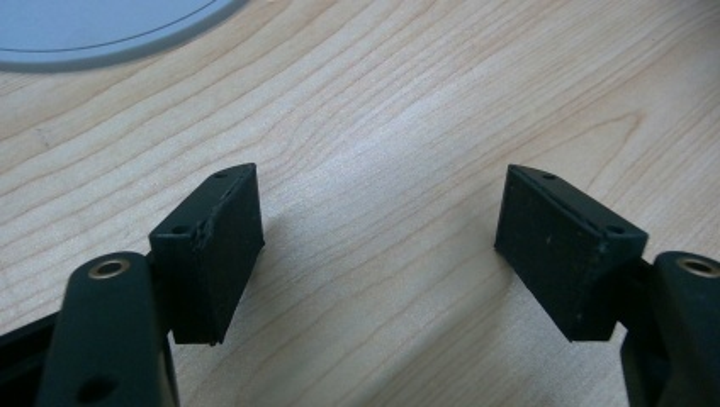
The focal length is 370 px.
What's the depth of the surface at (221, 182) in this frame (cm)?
8.2
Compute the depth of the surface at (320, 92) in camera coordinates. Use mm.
127
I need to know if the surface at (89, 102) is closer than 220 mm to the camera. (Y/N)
Y
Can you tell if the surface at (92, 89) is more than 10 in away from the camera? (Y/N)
N
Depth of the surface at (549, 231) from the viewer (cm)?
7.7
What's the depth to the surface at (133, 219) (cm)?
10.6
